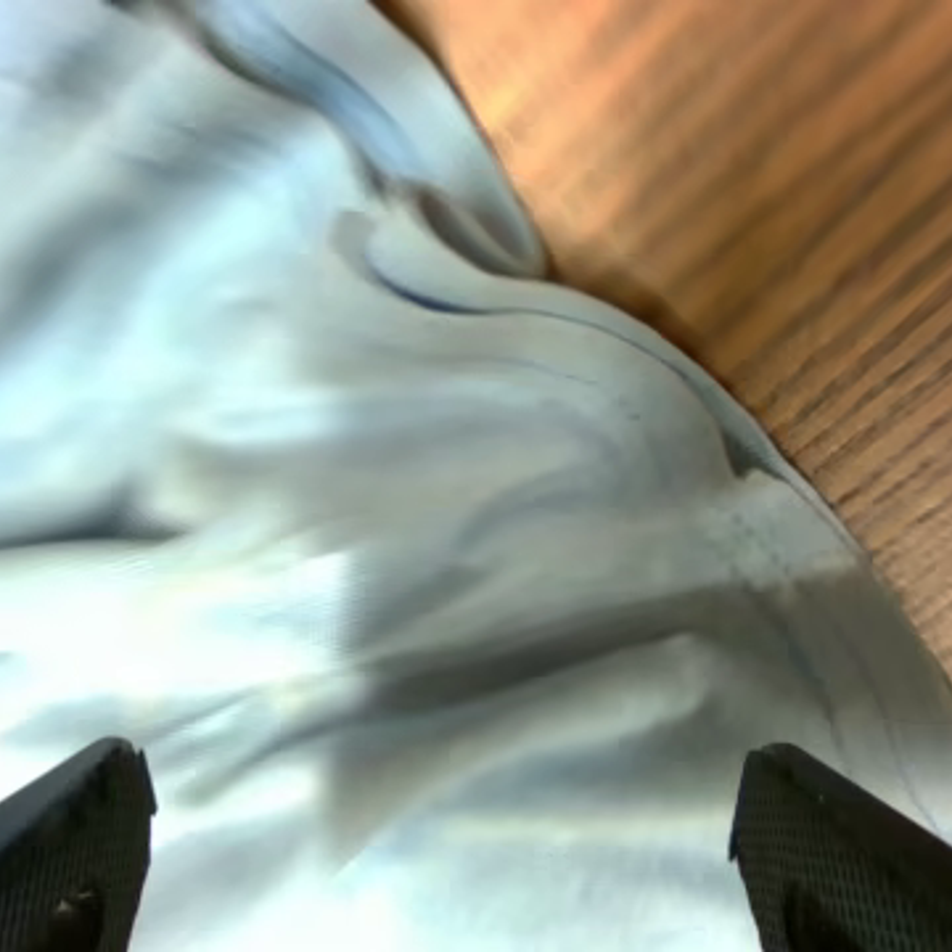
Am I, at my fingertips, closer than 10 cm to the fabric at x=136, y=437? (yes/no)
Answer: yes
